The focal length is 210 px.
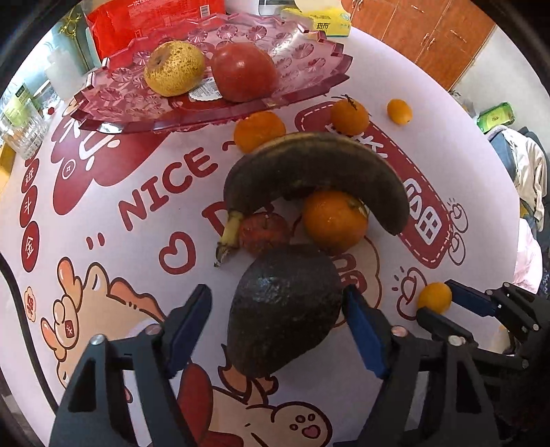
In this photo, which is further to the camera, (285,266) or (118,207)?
(118,207)

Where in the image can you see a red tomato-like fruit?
[243,72]

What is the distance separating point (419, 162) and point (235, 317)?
250mm

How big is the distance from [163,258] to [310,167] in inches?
4.60

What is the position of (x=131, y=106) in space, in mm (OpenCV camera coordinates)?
(-148, -132, 154)

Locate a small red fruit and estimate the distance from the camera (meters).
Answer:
[265,229], 0.125 meters

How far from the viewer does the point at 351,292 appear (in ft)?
0.326

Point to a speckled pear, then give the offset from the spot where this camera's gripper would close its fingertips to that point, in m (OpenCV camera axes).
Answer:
[174,67], offset (-0.097, -0.196, 0.010)

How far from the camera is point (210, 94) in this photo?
18.8cm

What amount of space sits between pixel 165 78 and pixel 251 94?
0.092m

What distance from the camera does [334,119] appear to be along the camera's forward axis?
0.177 meters

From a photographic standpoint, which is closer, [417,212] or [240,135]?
[240,135]

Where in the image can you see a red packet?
(150,20)

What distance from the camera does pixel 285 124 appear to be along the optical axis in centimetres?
18.7

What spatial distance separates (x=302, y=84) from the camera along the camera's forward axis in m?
0.157

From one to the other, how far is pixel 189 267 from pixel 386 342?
0.127 meters

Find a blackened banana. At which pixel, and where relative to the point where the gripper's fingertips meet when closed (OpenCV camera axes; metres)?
[317, 169], offset (0.024, -0.070, -0.020)

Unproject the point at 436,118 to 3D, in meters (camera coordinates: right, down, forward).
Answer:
(0.284, -0.199, 0.244)

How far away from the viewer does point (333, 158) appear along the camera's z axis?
106mm

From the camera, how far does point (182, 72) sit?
0.489 feet

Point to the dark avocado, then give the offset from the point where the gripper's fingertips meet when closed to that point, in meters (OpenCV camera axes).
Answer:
(284, 310), offset (0.005, -0.002, -0.043)

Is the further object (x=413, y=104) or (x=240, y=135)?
(x=413, y=104)

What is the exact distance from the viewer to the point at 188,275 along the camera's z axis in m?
0.137
